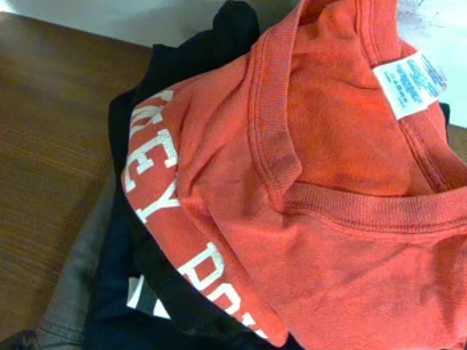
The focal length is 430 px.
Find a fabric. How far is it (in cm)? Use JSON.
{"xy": [306, 197], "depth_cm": 22.0}
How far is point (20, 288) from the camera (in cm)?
38.0
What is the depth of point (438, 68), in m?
0.33
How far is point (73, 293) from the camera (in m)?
0.34
